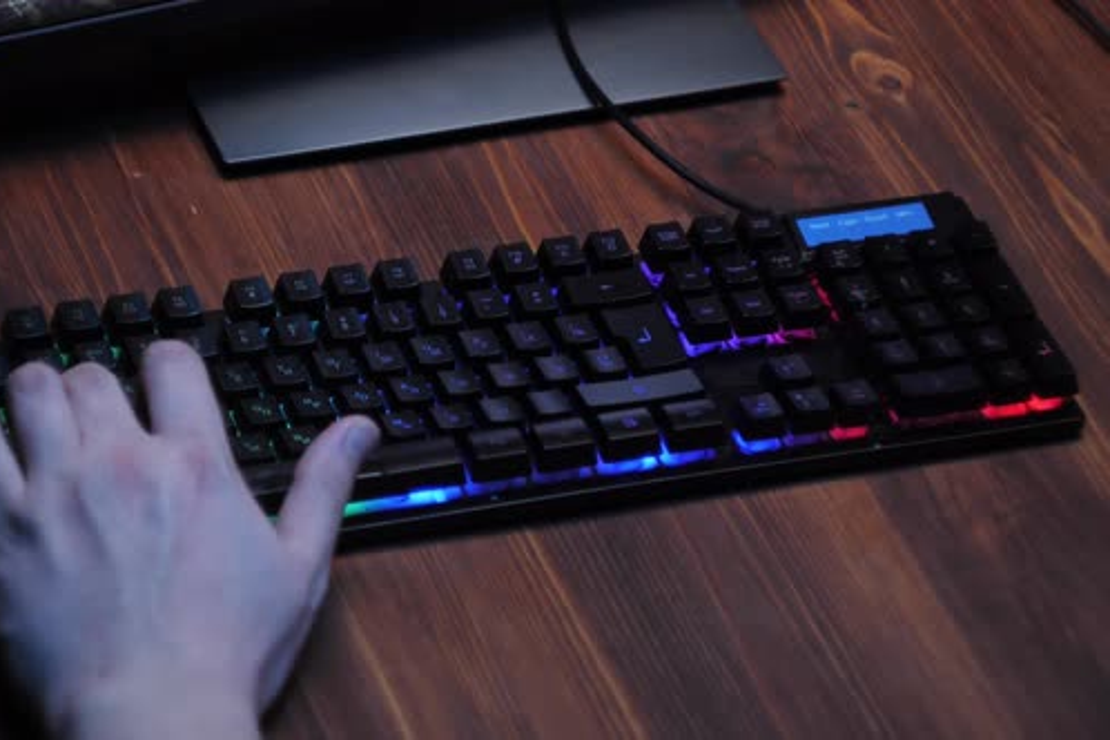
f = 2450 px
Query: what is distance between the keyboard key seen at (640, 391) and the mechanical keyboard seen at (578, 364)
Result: 26 millimetres
